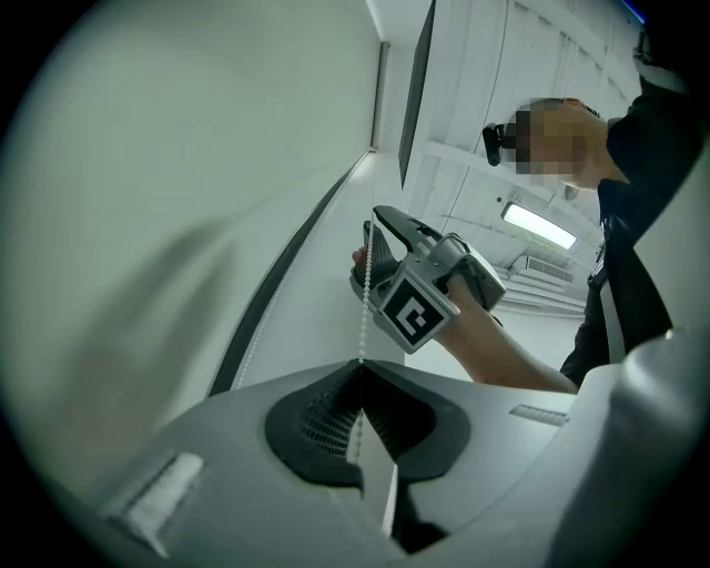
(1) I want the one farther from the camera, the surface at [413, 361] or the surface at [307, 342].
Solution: That would be the surface at [413, 361].
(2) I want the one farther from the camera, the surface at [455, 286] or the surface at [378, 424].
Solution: That would be the surface at [455, 286].
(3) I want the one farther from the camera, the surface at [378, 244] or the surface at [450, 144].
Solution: That would be the surface at [450, 144].
